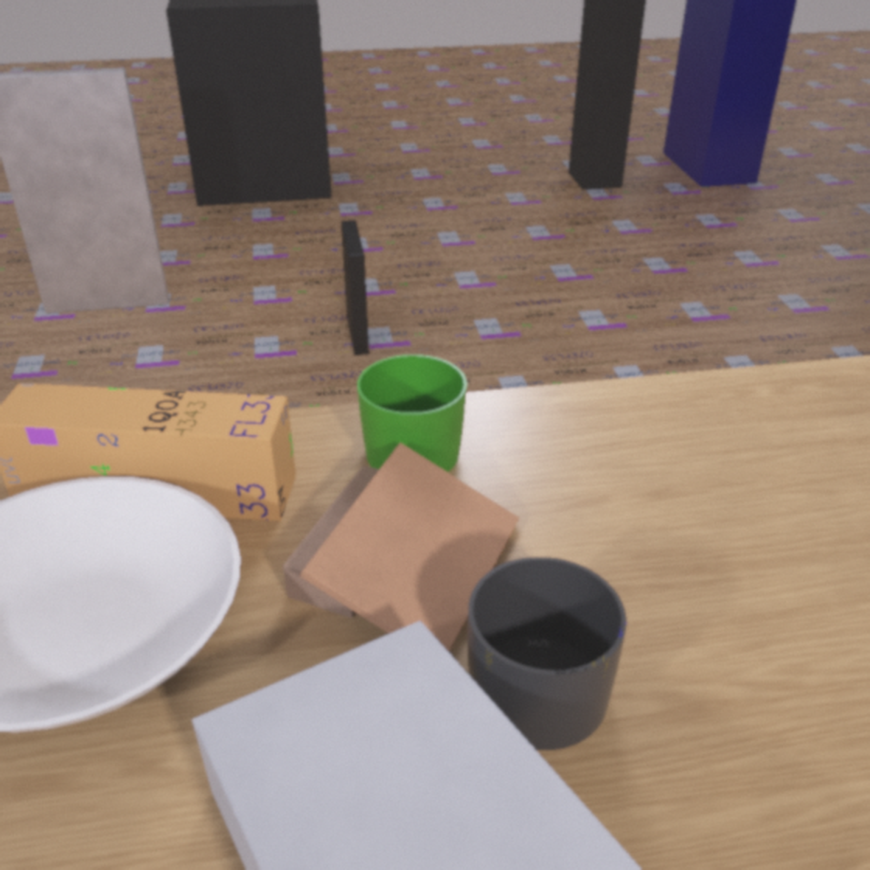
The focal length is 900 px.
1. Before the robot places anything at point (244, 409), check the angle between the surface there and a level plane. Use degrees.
0°.
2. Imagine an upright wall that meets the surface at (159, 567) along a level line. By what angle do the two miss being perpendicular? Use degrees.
24°.
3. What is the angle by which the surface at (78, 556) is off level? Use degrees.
25°.
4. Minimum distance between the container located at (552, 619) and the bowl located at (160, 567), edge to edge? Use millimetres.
110 mm.
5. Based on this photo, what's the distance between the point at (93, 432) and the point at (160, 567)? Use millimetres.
82 mm.
